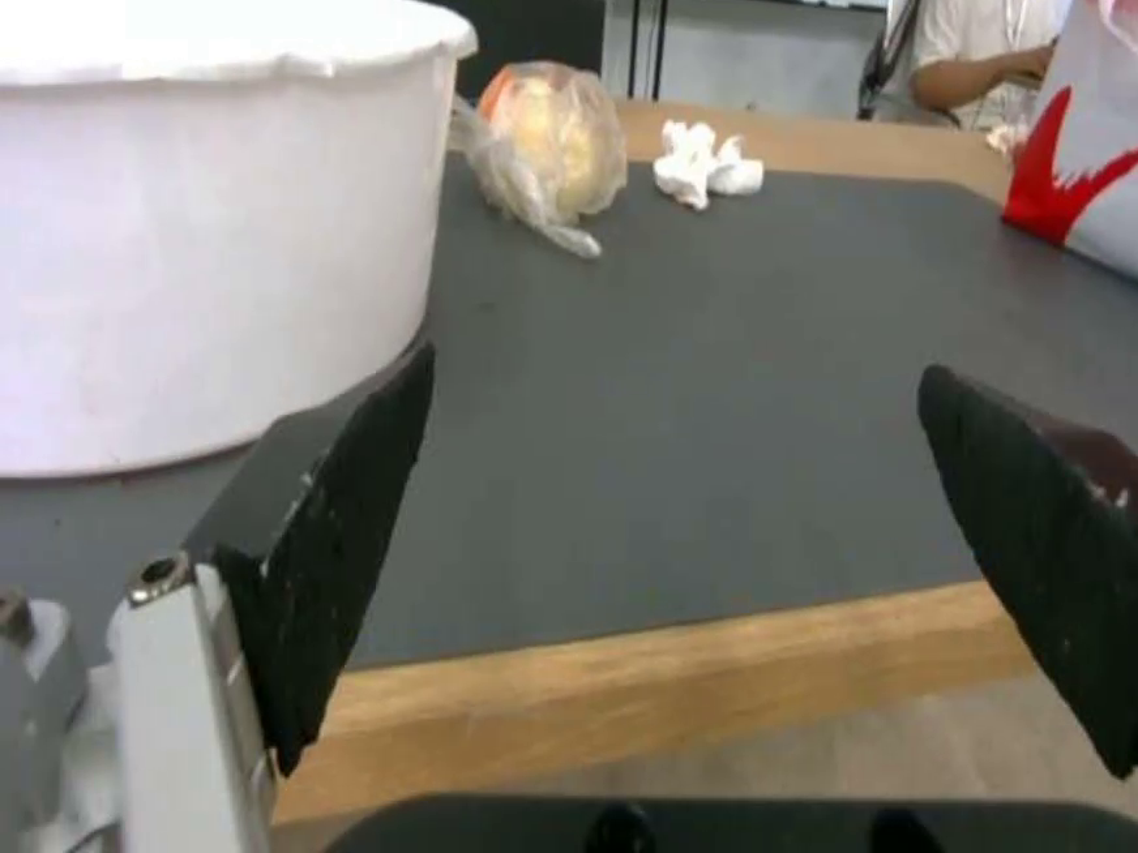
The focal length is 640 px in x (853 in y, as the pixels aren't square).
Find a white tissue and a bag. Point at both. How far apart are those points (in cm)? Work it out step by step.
White tissue: at (689, 170), depth ≈ 44.2 cm
Bag: at (1133, 172), depth ≈ 41.0 cm
Difference in the image plane ≈ 28.7 cm
Depth difference = 44.2 − 41.0 = 3.2 cm
Total distance = √(difference in the image plane² + depth difference²) = √(28.7² + 3.2²) = 28.9 cm
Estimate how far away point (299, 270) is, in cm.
18.1
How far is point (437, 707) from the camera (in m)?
0.146
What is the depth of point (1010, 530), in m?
0.099
